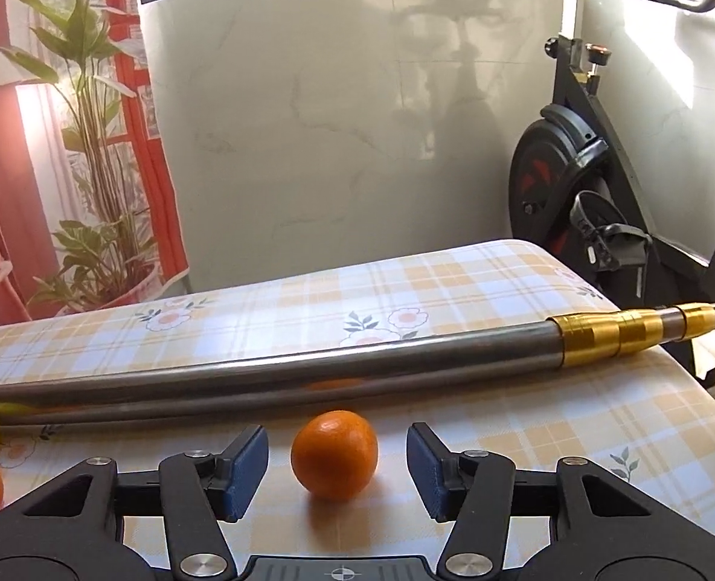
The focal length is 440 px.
(1) What's the distance to the worktop @ <630, 448> from the camera position? Measure in metres. Just the number.
Solution: 0.177
(2) Which has the lower depth value, the orange @ <334, 454> or the long metal pole @ <298, 374>?
Solution: orange
(3) what is distance between pixel <340, 46> and the worktop @ <630, 448>
Measure in metres. Just the number.
Solution: 1.237
(4) How far into the scene is pixel <253, 6>, counting from the camera? Measure in metres. Just the number.
Solution: 1.050
(5) Tell me how much more distant pixel <256, 152> is than pixel <538, 223>. Measure in metres. Just the number.
Solution: 0.178
(6) What is the distance between the camera and pixel <367, 66>? Measure in metres. Just the number.
Solution: 1.172
(7) Work out how far pixel <330, 287> is from the camera's viewpoint. Measure in metres. Just the number.
Solution: 0.362
